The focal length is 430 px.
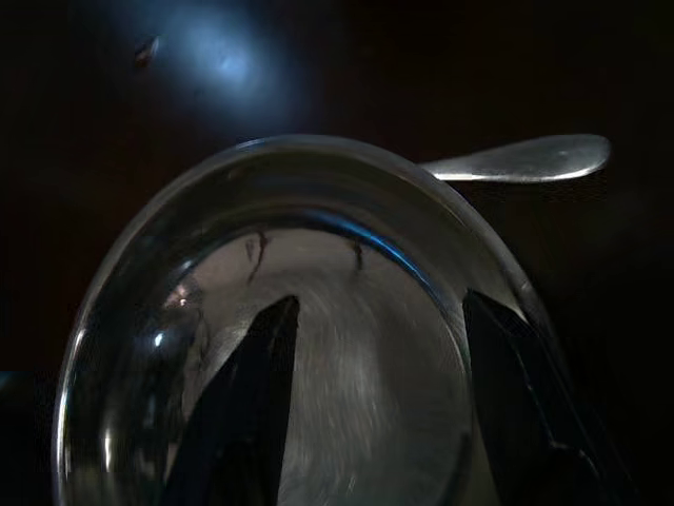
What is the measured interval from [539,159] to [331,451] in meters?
0.132

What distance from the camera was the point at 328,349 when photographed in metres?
0.144

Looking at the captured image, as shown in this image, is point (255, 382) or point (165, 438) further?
point (165, 438)

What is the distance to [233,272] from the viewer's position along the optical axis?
163 millimetres

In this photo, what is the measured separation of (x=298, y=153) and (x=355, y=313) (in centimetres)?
5.7

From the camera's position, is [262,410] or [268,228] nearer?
[262,410]

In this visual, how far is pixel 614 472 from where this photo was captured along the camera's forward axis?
60 mm

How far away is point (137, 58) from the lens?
311mm

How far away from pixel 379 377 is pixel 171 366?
0.282ft

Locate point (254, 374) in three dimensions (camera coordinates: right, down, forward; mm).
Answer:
(-15, 21, 76)

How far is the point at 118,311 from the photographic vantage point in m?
0.168

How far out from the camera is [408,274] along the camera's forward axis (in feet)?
0.449

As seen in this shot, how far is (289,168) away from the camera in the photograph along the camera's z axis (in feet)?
0.482

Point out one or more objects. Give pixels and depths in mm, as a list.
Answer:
- steel bowl (348, 364): 140 mm

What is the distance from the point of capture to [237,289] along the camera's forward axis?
0.532 ft

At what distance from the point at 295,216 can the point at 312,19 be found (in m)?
0.153

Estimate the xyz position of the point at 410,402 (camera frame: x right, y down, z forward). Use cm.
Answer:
(2.1, 4.5, 13.0)

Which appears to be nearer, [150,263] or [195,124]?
[150,263]
